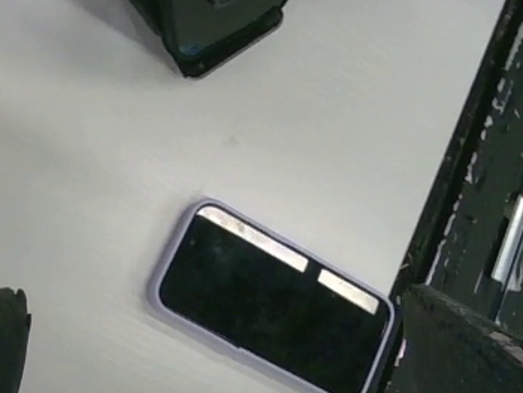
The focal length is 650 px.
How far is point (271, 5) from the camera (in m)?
0.40
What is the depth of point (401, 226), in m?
0.44
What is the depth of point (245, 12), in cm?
37.8
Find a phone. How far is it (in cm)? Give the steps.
Position in the image: (245, 290)
Edges: (167, 248), (380, 354)
Size in the image = √((380 − 167)² + (354 − 248)²) = 238 px
Actual size ≈ 15.1 cm
Distance = focal length × actual size ÷ size in the image = 650 × 15.1 ÷ 238 = 41.2 cm
